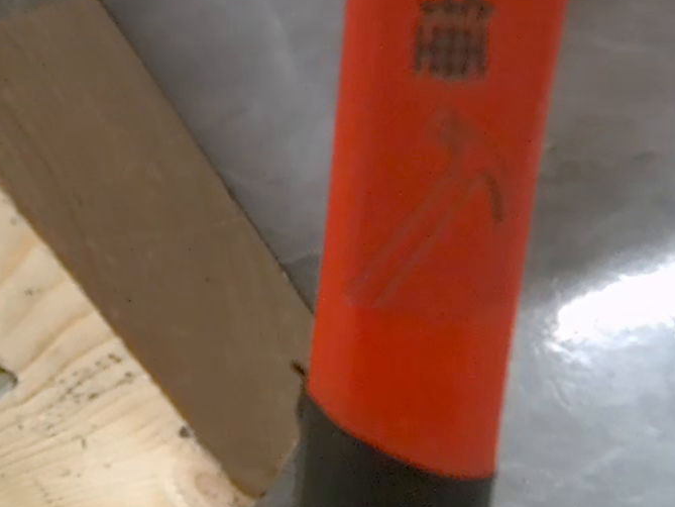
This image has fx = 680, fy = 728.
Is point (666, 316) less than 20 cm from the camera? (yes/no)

yes

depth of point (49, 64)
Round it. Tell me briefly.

The camera is 11 cm from point (49, 64).

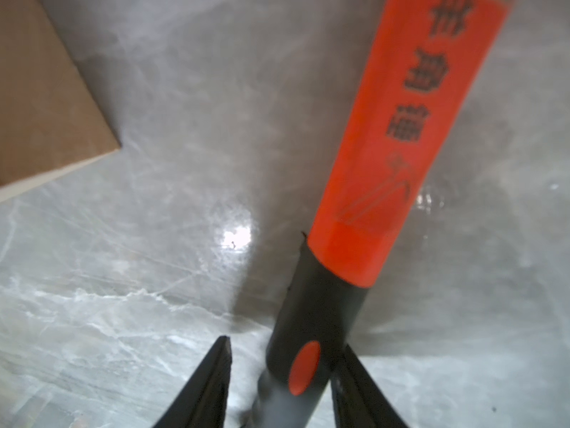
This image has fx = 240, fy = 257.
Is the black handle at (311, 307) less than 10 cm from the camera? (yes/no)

yes

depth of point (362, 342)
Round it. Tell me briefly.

The camera is 9 cm from point (362, 342).

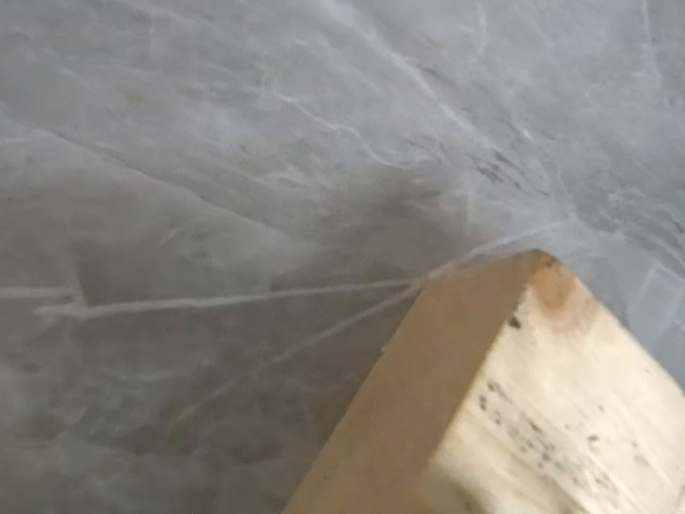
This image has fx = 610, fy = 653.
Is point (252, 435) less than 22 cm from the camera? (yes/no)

yes

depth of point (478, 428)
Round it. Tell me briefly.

The camera is 11 cm from point (478, 428).

